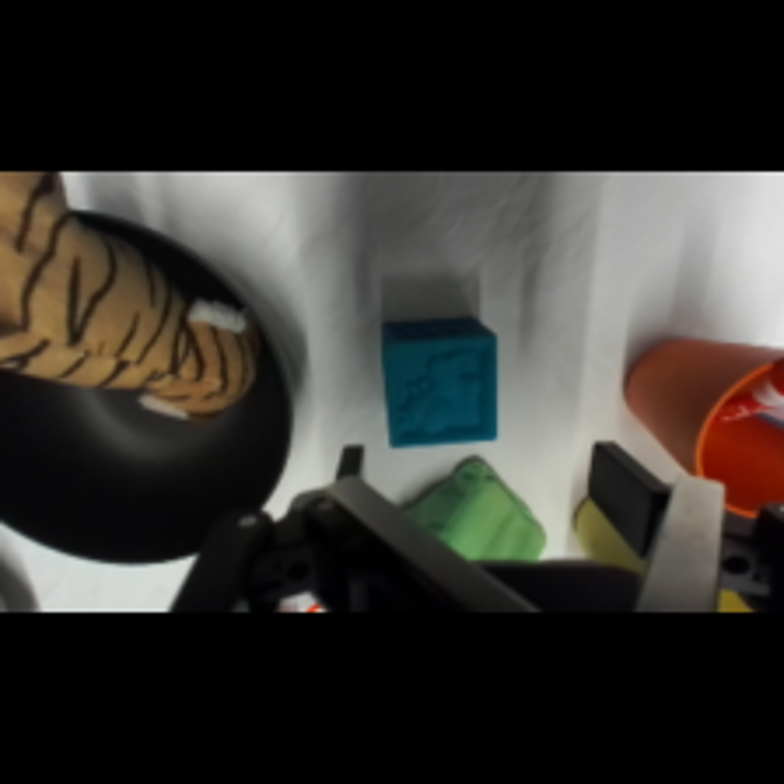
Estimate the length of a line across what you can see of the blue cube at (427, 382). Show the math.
Physical size ≈ 5.3 cm
Opposite edges: (388, 385), (496, 379)
Size in pixels = √((496 − 388)² + (385 − 379)²) = 108 px
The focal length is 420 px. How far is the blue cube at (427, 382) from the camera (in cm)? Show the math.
Depth = focal length × physical size ÷ size in pixels = 420 × 5.3 ÷ 108 = 20.6 cm
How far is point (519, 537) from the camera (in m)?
0.271
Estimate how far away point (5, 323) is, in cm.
14.4
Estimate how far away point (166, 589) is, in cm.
30.7
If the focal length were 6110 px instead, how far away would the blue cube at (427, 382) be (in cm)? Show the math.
Depth = focal length × physical size ÷ size in pixels = 6110 × 5.3 ÷ 108 = 299.8 cm
